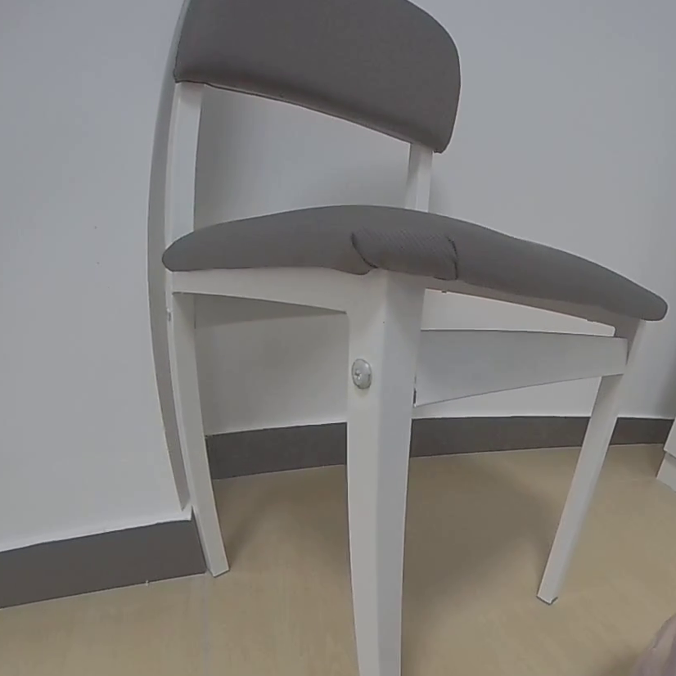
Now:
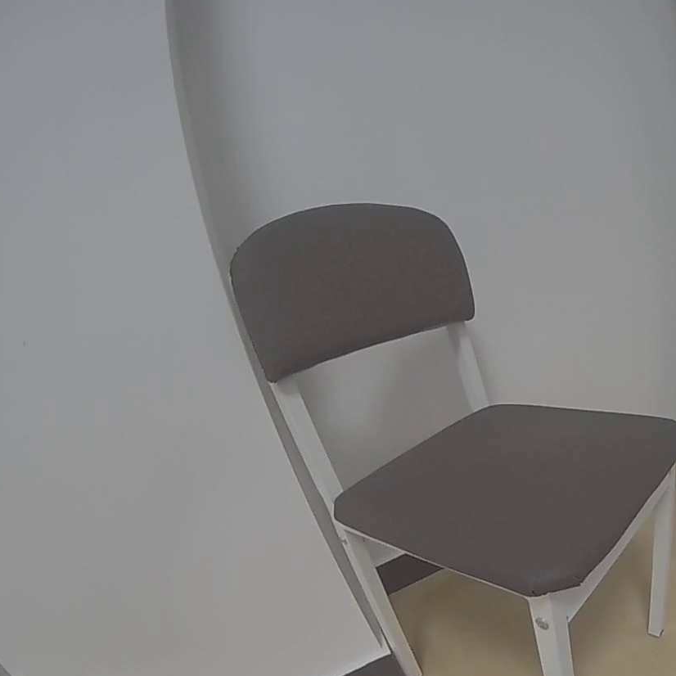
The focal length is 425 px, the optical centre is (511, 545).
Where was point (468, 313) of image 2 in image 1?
[439, 143]
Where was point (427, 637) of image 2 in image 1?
[255, 530]
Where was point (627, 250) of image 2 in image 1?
[633, 201]
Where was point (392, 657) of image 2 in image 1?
[192, 526]
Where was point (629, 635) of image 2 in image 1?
[513, 593]
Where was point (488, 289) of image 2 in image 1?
[474, 163]
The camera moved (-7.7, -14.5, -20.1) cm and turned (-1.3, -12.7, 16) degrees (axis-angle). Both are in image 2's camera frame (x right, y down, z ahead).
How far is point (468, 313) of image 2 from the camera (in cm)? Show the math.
In image 1: (439, 143)
Lens distortion: too large to triangulate
Depth by eye ≈ 67.0 cm
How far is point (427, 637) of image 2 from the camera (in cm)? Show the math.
In image 1: (255, 530)
Lens distortion: too large to triangulate
Depth by eye ≈ 90.5 cm
